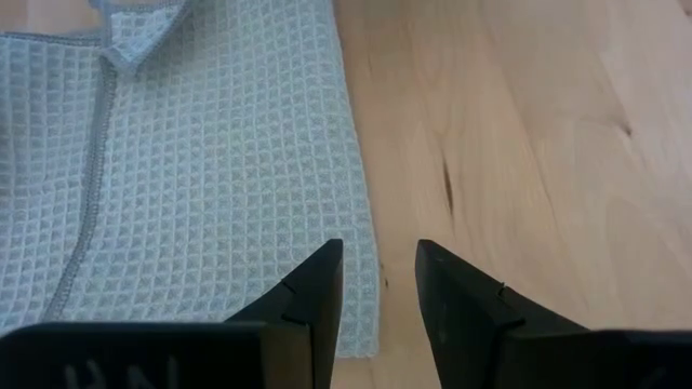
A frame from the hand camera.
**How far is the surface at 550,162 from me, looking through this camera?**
6.4 inches

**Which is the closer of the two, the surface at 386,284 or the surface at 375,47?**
The surface at 386,284

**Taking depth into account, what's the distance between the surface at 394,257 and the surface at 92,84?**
7.8 inches

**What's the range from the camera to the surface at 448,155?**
6.7 inches

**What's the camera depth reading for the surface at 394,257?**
6.3 inches

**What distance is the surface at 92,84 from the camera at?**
8.0 inches

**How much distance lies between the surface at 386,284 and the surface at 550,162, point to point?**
3.8 inches

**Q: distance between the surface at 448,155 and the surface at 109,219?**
6.8 inches

